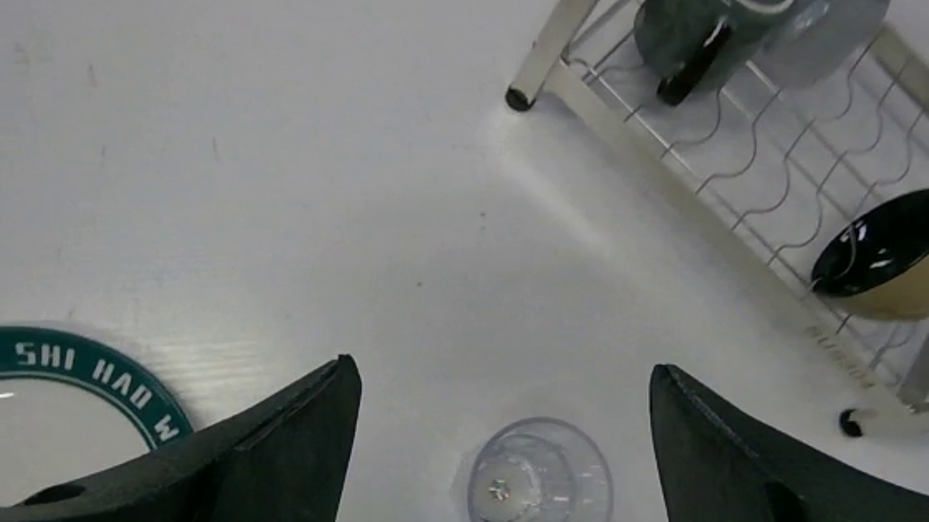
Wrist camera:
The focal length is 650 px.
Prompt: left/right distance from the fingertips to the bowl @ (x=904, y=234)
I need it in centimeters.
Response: It's 28.3cm right.

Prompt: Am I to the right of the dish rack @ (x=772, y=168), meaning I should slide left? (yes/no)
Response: No.

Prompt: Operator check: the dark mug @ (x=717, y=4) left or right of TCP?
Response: Right, no doubt.

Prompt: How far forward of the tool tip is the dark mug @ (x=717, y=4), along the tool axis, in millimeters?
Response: Estimated 340mm.

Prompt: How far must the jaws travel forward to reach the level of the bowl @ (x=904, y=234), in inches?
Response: Roughly 10.4in ahead of the tips.

